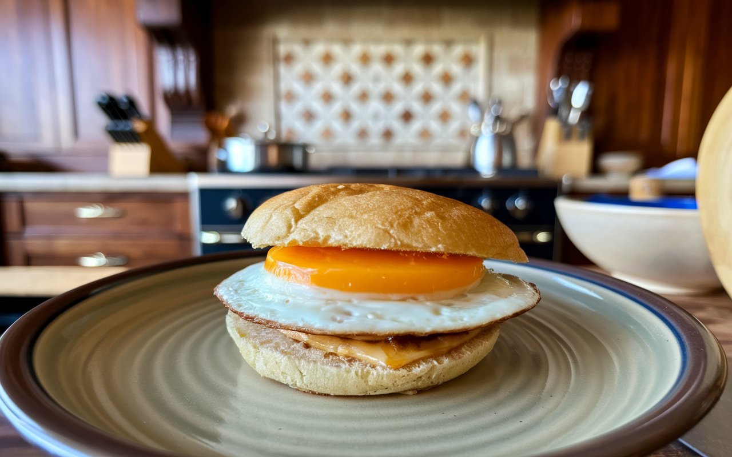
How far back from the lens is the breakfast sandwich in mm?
189 mm
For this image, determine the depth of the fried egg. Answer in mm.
189 mm
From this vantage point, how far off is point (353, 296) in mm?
190 mm
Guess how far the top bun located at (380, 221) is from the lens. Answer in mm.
181 mm
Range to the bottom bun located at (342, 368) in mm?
168 mm
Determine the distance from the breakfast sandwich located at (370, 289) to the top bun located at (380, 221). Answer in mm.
26 mm
